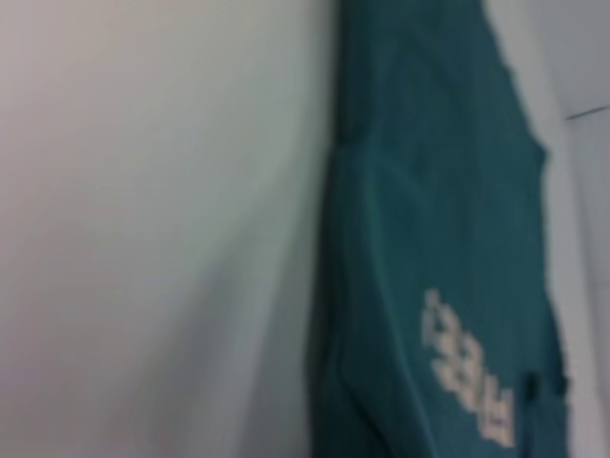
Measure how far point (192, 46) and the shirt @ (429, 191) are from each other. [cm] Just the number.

23.4

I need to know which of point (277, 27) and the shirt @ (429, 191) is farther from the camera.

shirt @ (429, 191)

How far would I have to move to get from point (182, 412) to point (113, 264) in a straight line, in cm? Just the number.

5.2

